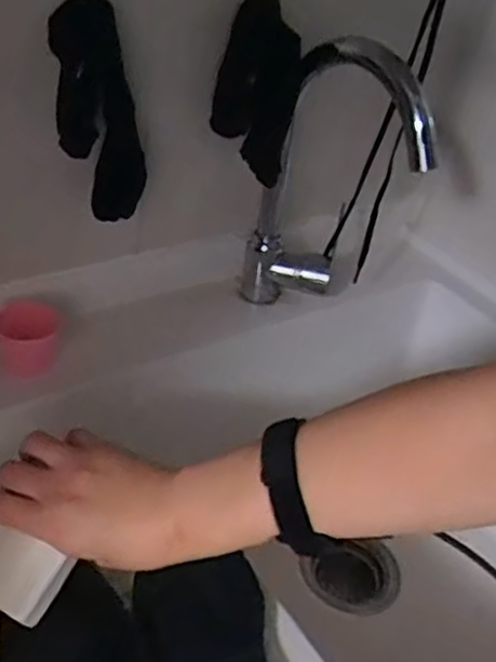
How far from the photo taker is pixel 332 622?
754 mm

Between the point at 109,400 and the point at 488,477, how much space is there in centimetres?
36.9

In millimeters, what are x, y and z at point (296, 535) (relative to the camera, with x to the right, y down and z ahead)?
(28, 120, 427)

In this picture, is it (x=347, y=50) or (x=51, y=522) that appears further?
(x=347, y=50)

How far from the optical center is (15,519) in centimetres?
46.4

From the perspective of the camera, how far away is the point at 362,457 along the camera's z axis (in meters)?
0.40

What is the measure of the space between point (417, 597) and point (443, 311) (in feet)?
1.01

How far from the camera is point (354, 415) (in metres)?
0.41

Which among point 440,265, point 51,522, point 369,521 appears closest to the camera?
point 369,521

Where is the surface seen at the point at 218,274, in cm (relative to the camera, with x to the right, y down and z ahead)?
(-3.5, -6.6, 82.4)

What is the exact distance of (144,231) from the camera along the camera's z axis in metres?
0.79

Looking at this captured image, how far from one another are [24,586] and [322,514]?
208 mm

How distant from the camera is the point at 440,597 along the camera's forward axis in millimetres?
732

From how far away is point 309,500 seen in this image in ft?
1.37

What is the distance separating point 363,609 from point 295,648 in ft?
0.91

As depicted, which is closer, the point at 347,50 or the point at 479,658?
the point at 347,50

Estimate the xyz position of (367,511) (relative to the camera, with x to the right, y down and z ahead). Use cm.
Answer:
(6.6, 9.9, 40.2)

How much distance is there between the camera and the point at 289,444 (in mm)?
432

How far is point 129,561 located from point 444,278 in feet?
1.96

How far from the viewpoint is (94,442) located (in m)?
0.50

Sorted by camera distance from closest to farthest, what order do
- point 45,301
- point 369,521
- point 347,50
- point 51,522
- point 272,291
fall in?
point 369,521 → point 51,522 → point 347,50 → point 45,301 → point 272,291

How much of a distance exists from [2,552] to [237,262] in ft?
1.43

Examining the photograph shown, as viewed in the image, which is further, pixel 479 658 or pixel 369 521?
pixel 479 658
